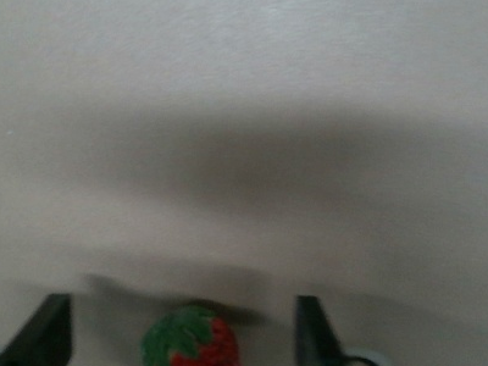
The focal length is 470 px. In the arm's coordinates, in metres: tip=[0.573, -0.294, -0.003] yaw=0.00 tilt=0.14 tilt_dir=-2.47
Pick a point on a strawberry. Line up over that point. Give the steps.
Strawberry: at (190, 348)
Where the gripper would land: (182, 313)
Error right in the image: about 0.005 m
Error up in the image: about -0.003 m
Image right, in the arm's axes = (cos(yaw), sin(yaw)) = (cos(0.00), sin(0.00)) = (1.000, 0.000)
Image up, in the arm's axes = (-sin(yaw), cos(yaw)) = (0.000, 1.000)
Move = error right * image right + error up * image up = 0.005 * (1.000, 0.000) + (-0.003) * (0.000, 1.000) = (0.005, -0.003) m
Target = tip + move = (0.573, -0.294) + (0.005, -0.003) = (0.578, -0.297) m
Length of the move = sqrt(0.005^2 + (-0.003)^2) = 0.006 m
Lined up already (within 0.02 m)? 0.006 < 0.02, so yes
